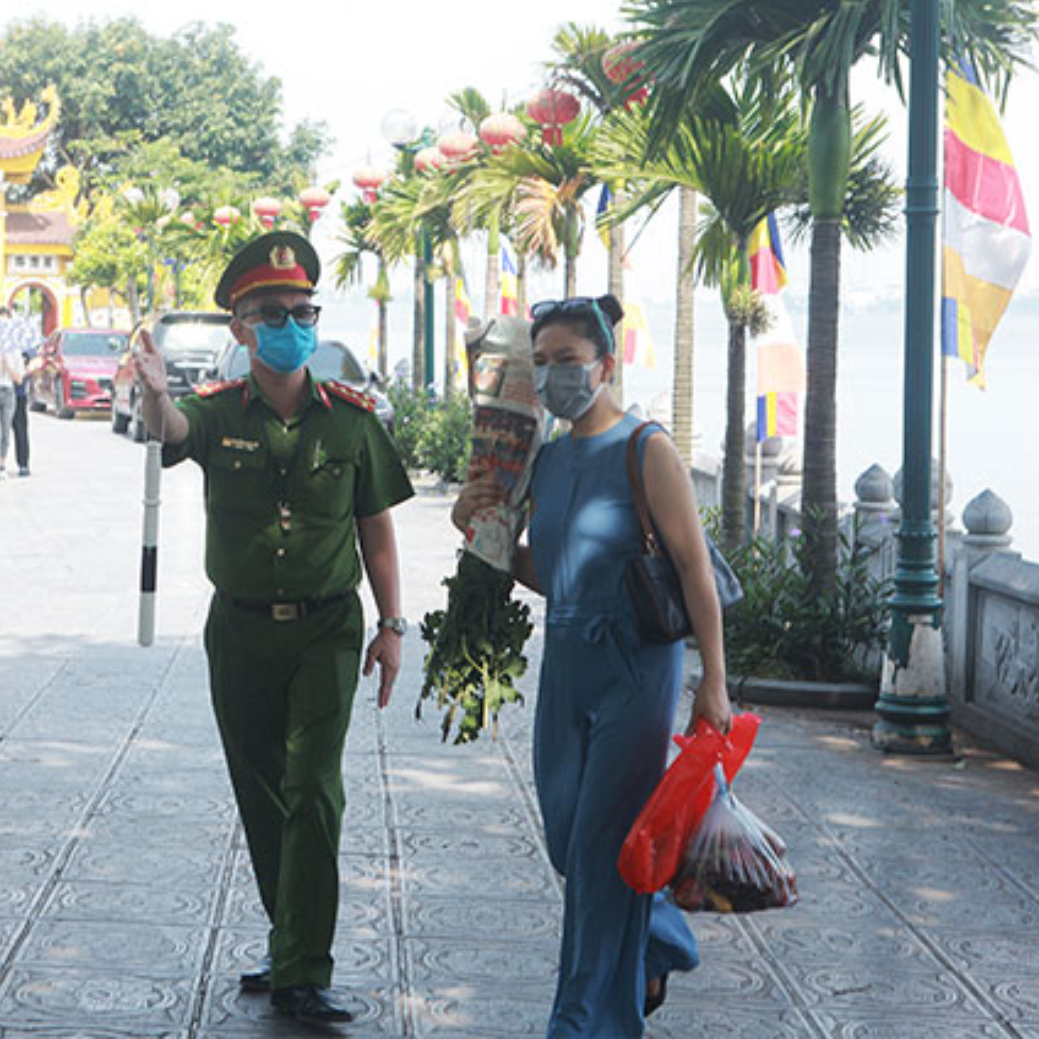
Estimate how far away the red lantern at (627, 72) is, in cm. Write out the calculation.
Edge pixels: (617, 42), (631, 104)
Physical size: about 35.4 cm
Size in pixels = sqrt((631 - 617)^2 + (104 - 42)^2) = 64 px
Focal length: about 1940 px
Distance from the camera = focal length * physical size / size in pixels = 1940 * 35.4 / 64 = 1073.1 cm
